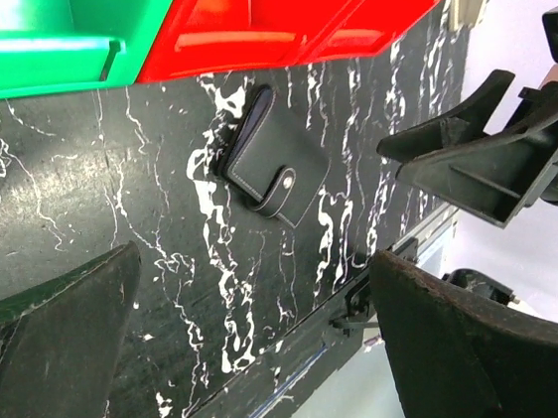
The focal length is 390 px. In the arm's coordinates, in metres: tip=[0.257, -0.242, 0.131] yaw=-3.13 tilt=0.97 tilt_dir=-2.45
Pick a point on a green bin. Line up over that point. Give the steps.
Green bin: pixel (4, 15)
Spot straight below the gripper: (107, 195)
Gap right in the image ≈ -0.036 m
Gap up in the image ≈ 0.089 m
Image right, in the arm's axes = (cos(yaw), sin(yaw)) = (cos(-3.13), sin(-3.13)) = (-1.000, -0.012)
Image up, in the arm's axes = (-sin(yaw), cos(yaw)) = (0.012, -1.000)
Move = gap right * image right + gap up * image up = -0.036 * (-1.000, -0.012) + 0.089 * (0.012, -1.000) = (0.037, -0.089) m
New position = tip + move = (0.257, -0.242) + (0.037, -0.089) = (0.294, -0.331) m
Length of the move = sqrt(0.037^2 + (-0.089)^2) = 0.096 m
Lined up before moving (within 0.02 m)? 0.096 >= 0.02, so no
